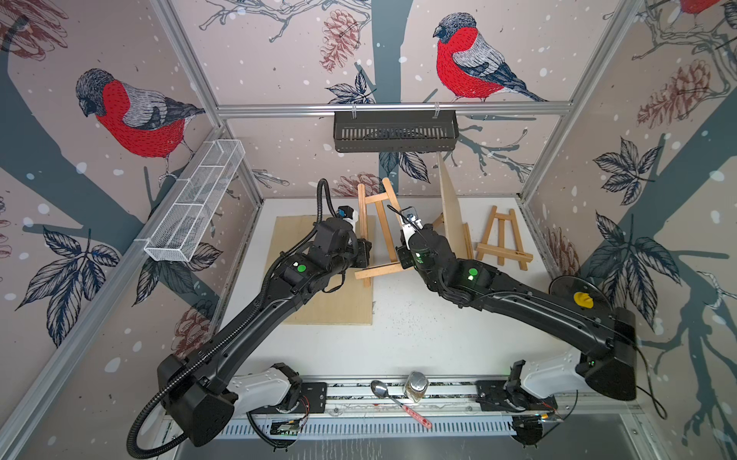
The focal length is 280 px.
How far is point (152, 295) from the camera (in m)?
0.699
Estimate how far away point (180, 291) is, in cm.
80.1
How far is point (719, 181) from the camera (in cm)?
51.8
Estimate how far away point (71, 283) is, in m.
0.523
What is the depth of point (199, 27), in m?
0.778
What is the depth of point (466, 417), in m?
0.723
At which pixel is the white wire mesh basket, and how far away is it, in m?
(174, 240), 0.706 m
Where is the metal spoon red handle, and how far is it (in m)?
(379, 389), 0.757 m
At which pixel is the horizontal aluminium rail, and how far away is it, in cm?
(437, 111), 91.7 cm
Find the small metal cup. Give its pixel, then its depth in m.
(416, 385), 0.670 m
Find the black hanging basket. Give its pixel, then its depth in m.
(359, 131), 1.078 m
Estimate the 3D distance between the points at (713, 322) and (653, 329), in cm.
14.0
